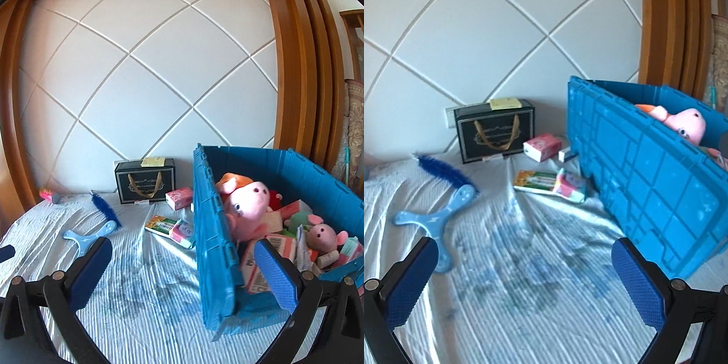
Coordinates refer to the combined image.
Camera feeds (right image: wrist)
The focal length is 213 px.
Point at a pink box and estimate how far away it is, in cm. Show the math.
Pixel: (542, 146)
Opposite edges: (526, 154), (561, 139)
Size in pixels = √((561 − 526)² + (154 − 139)²) = 38 px
Physical size ≈ 13.9 cm
Distance from the camera = focal length × physical size ÷ size in pixels = 213 × 13.9 ÷ 38 = 77.9 cm
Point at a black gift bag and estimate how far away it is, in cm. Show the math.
Pixel: (495, 134)
Opposite edges: (458, 137), (534, 121)
Size in pixels = √((534 − 458)² + (137 − 121)²) = 78 px
Physical size ≈ 27.1 cm
Distance from the camera = focal length × physical size ÷ size in pixels = 213 × 27.1 ÷ 78 = 74.0 cm
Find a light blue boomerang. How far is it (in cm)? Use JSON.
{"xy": [439, 217], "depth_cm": 51.8}
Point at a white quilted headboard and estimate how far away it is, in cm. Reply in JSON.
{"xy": [460, 44], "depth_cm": 62.7}
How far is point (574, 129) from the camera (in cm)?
61.2
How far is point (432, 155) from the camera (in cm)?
82.5
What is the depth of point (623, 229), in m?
0.443
